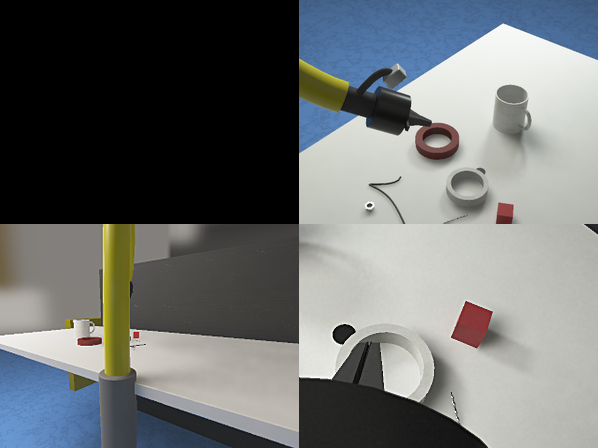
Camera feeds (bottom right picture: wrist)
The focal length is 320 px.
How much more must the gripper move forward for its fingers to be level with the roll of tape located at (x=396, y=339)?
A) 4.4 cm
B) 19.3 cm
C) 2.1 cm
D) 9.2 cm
B
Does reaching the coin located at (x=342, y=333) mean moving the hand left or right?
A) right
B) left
B
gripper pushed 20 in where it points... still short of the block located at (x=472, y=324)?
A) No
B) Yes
A
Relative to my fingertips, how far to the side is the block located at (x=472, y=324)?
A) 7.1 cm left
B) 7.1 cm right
B
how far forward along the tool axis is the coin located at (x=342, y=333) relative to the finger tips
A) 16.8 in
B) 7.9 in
B
